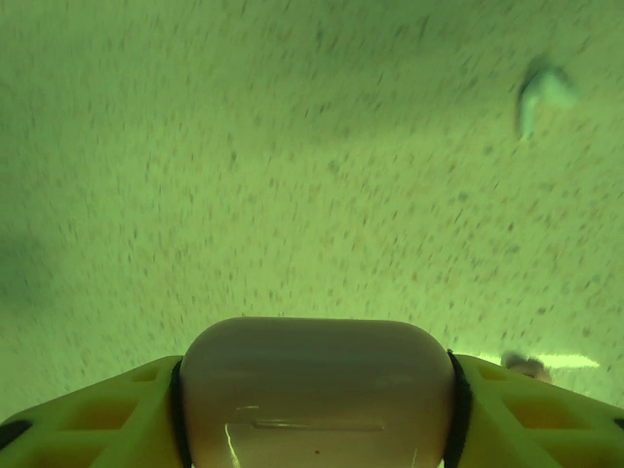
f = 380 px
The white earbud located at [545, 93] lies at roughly 6.9 inches from the camera.
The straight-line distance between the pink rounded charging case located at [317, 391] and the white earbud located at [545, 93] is 6.9 inches.
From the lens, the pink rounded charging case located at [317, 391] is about 2.9 inches away.
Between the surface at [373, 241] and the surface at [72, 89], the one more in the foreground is the surface at [373, 241].
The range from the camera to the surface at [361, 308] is 9.1 inches.
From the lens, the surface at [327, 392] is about 2.9 inches away.
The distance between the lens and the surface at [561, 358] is 8.0 inches.
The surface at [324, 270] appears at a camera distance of 9.2 inches.
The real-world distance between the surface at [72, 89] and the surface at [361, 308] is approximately 9.7 inches.
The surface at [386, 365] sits 3.0 inches from the camera.
